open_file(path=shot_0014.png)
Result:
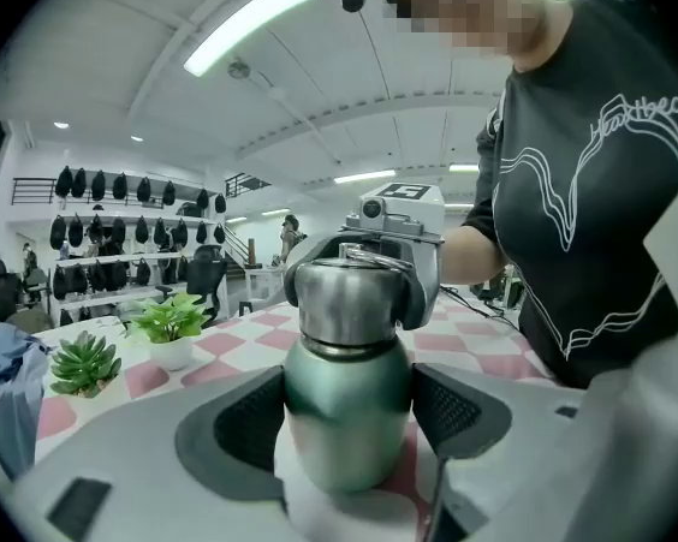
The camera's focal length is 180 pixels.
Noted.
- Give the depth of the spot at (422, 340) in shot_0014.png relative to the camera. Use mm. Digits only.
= 275
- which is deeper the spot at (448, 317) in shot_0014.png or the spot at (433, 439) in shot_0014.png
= spot at (448, 317) in shot_0014.png
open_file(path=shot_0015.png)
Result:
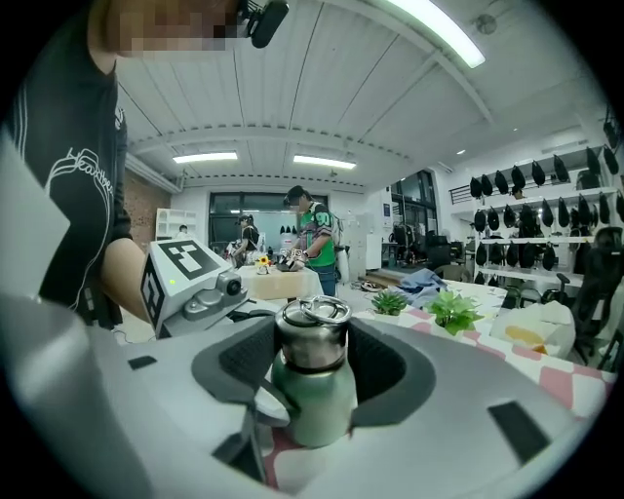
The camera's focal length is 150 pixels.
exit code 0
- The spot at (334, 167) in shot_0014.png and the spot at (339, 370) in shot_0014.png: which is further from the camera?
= spot at (334, 167) in shot_0014.png
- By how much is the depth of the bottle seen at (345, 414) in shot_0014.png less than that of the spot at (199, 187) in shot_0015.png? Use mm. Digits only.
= 3259
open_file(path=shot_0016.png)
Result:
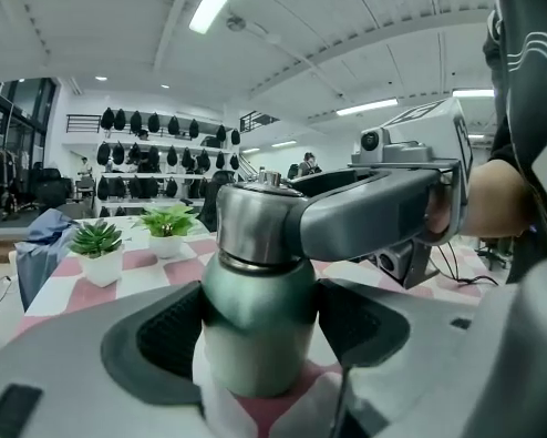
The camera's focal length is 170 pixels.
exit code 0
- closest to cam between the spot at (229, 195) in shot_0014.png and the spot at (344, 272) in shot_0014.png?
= spot at (344, 272) in shot_0014.png
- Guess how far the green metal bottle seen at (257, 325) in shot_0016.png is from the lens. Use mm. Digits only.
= 82
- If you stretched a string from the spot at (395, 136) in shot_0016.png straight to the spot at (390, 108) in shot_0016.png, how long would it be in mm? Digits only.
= 4575
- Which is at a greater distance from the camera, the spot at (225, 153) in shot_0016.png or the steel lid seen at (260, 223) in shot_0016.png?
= spot at (225, 153) in shot_0016.png
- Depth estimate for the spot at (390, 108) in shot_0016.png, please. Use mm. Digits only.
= 2975
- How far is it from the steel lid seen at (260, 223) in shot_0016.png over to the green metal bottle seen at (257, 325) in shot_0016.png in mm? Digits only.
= 55
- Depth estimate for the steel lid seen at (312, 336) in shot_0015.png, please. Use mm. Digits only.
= 79
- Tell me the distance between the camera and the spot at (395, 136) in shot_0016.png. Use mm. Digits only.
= 118
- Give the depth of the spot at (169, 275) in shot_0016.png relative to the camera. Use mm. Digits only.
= 223
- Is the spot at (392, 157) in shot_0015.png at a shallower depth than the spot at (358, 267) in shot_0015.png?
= yes
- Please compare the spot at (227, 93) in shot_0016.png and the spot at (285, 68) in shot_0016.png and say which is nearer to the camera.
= spot at (285, 68) in shot_0016.png
